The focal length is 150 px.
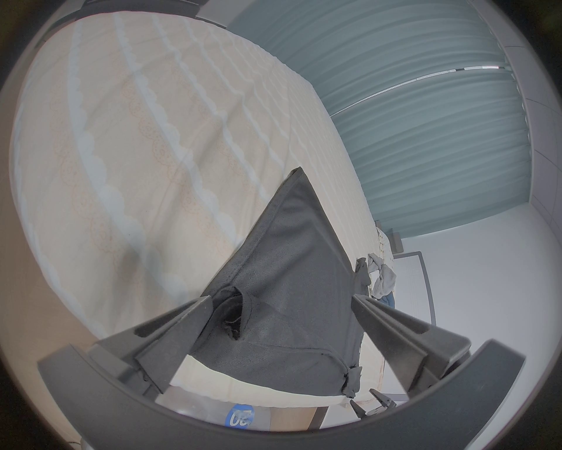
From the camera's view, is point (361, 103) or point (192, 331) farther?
point (361, 103)

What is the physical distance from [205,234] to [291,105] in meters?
0.47

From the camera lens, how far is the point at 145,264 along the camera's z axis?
0.09 m

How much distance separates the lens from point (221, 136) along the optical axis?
0.17 metres

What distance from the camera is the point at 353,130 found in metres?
1.21

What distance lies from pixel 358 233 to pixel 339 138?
796 mm

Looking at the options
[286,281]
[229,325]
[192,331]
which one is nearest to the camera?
[192,331]

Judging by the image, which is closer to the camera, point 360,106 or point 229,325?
point 229,325

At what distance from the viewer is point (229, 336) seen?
0.374 feet

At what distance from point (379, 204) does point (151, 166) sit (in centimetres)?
196.0

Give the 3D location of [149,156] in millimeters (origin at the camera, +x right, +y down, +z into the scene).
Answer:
(-113, -59, 99)

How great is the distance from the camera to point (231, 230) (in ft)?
0.52

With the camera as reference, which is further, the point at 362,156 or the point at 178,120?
the point at 362,156

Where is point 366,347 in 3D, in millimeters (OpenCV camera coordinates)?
(375, 526, 488)

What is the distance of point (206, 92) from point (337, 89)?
150.3 centimetres

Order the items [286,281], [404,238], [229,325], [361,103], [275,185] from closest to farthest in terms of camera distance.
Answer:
[229,325]
[286,281]
[275,185]
[361,103]
[404,238]

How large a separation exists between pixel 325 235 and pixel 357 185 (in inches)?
36.91

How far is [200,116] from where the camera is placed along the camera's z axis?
14.4 centimetres

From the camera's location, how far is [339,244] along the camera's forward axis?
0.37 meters

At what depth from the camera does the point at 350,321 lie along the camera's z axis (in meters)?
0.35

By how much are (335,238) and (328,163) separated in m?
0.30

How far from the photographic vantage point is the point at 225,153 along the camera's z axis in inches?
6.65

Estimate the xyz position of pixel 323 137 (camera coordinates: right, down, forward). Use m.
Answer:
(0.186, -0.373, 0.581)
